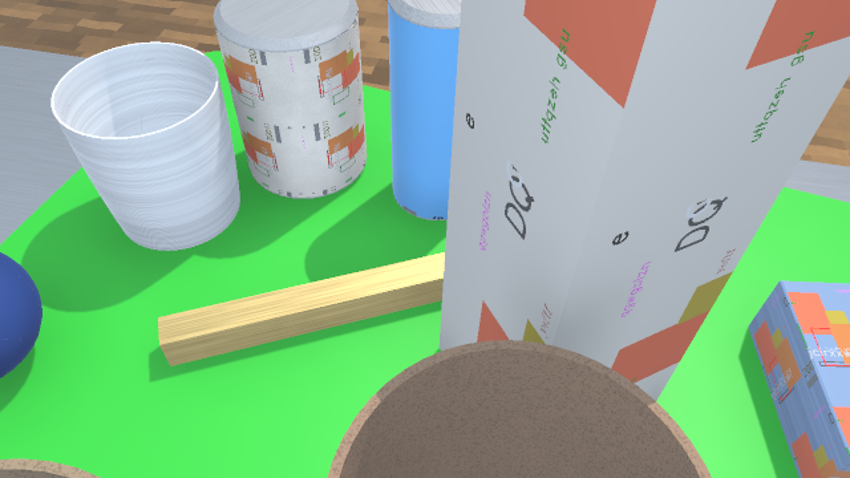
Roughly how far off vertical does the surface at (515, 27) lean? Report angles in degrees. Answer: ~0 degrees
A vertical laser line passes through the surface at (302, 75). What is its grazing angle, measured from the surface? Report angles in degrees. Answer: ~0 degrees
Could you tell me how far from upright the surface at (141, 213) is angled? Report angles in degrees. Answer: ~4 degrees
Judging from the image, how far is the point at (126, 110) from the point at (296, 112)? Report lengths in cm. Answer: ~10.7 centimeters
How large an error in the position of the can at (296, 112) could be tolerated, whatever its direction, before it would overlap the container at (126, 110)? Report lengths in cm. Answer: ~0.6 centimeters
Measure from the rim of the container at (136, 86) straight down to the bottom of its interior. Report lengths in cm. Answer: ~8.1 centimeters
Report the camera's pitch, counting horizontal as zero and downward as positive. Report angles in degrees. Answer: ~49 degrees
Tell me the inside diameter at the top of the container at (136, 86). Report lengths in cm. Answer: ~7.8 centimeters
